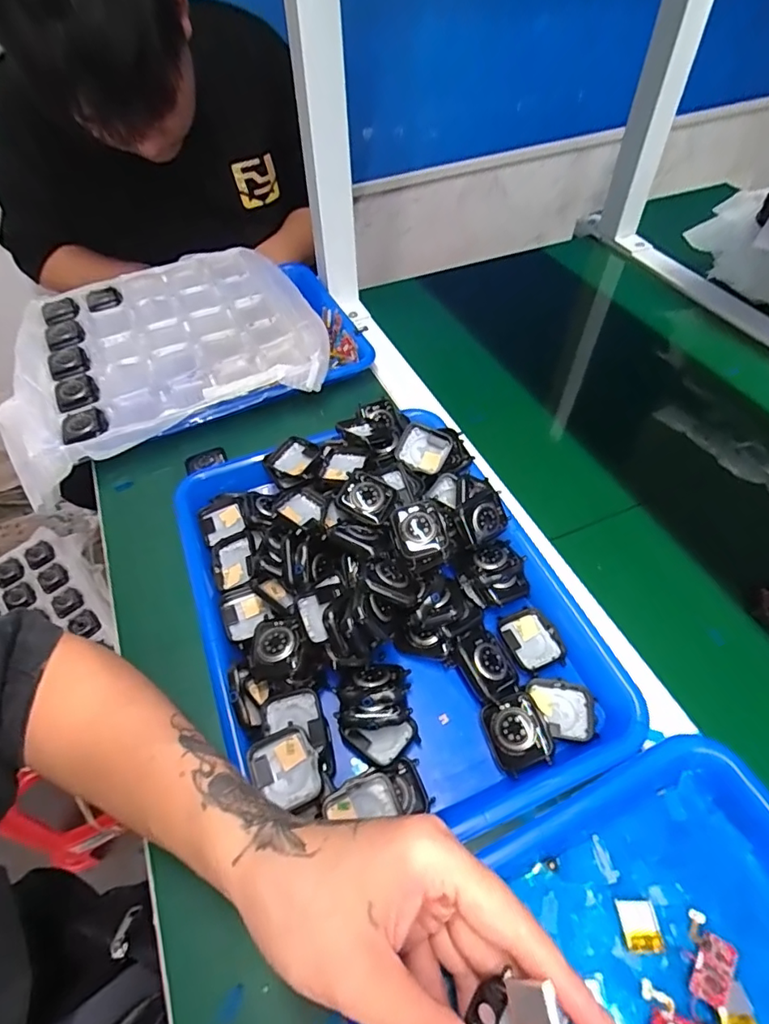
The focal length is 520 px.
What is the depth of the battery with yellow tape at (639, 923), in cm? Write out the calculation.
Edges: (633, 899), (647, 954)
Real size ~ 3.0 cm
Size in pixels = sqrt((647 - 633)**2 + (954 - 899)**2) = 57 px
Depth = focal length * real size / size in pixels = 520 * 3.0 / 57 = 27.4 cm
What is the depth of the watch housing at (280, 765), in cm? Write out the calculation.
Edges: (265, 738), (302, 807)
Real size ~ 4.7 cm
Size in pixels = sqrt((302 - 265)**2 + (807 - 738)**2) = 78 px
Depth = focal length * real size / size in pixels = 520 * 4.7 / 78 = 31.3 cm
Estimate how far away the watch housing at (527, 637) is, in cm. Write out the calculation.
Edges: (517, 612), (545, 668)
Real size ~ 4.4 cm
Size in pixels = sqrt((545 - 517)**2 + (668 - 612)**2) = 63 px
Depth = focal length * real size / size in pixels = 520 * 4.4 / 63 = 36.3 cm
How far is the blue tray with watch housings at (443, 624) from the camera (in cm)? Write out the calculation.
Edges: (287, 440), (486, 834)
Real size ~ 32.1 cm
Size in pixels = sqrt((486 - 287)**2 + (834 - 440)**2) = 441 px
Depth = focal length * real size / size in pixels = 520 * 32.1 / 441 = 37.9 cm
